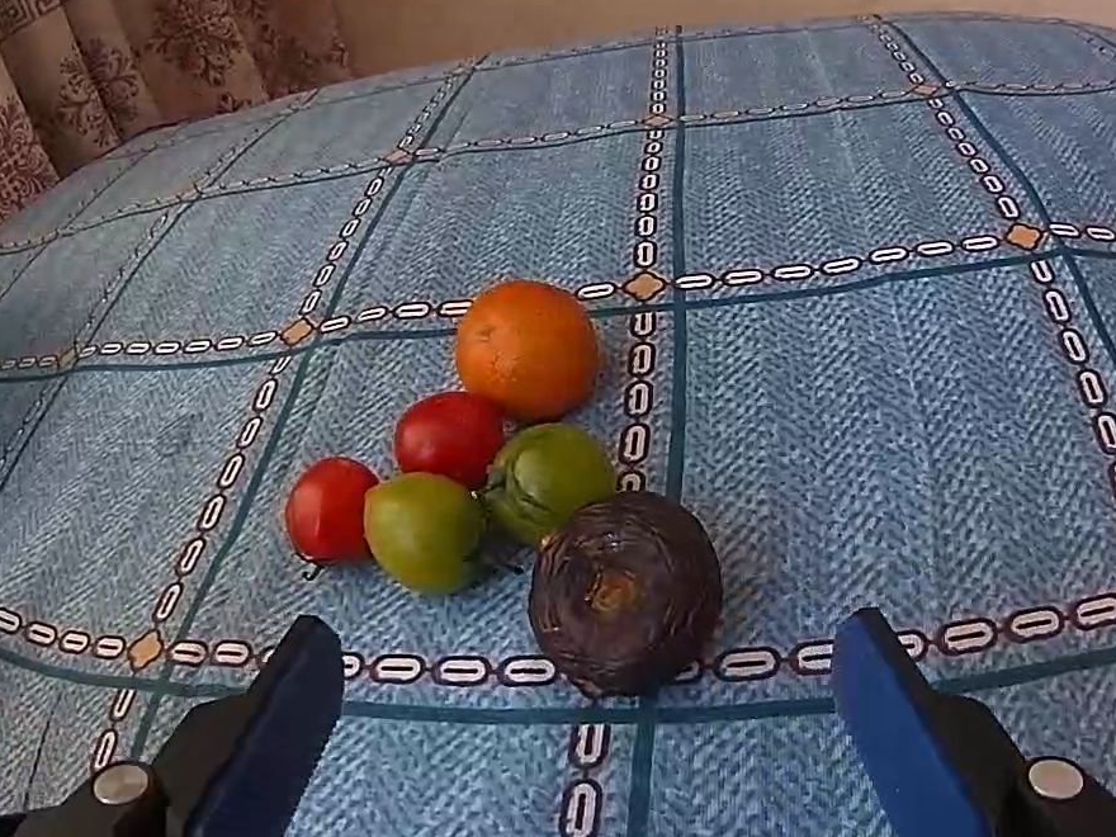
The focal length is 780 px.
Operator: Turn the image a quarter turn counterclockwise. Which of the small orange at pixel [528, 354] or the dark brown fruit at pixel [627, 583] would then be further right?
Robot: the dark brown fruit
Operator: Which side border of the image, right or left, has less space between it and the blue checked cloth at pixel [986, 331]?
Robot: right
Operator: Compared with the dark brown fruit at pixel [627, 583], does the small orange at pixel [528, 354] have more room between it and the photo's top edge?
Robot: no
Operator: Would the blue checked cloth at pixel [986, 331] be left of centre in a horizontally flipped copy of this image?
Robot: yes
